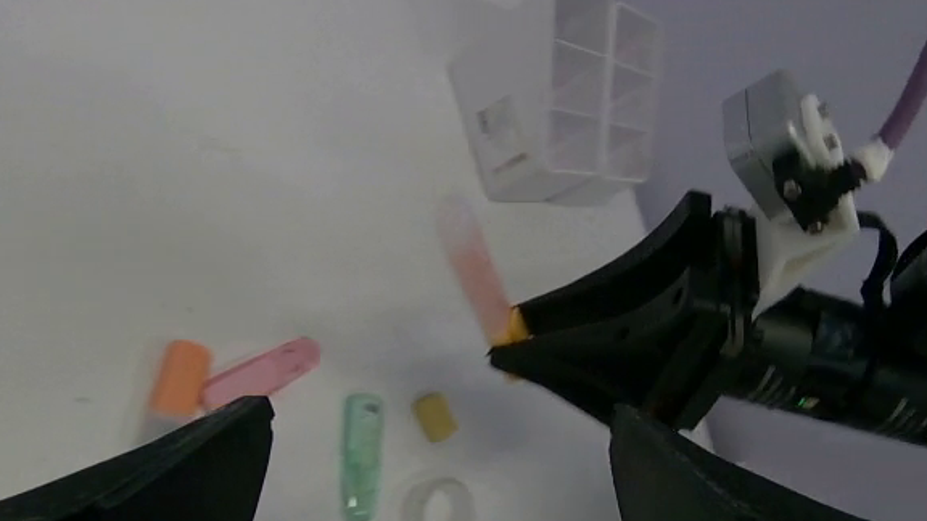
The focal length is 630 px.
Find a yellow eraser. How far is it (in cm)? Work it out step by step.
Pixel: (432, 407)
Opposite edges: (425, 396), (446, 438)
Span in pixels = √((446 - 425)² + (438 - 396)²) = 47 px
Actual span ≈ 3.5 cm
Distance = focal length · actual span / span in pixels = 630 · 3.5 / 47 = 46.9 cm
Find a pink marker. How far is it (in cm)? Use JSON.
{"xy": [263, 375], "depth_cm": 37.7}
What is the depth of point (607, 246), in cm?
72.8
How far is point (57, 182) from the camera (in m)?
0.334
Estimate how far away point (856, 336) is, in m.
0.253
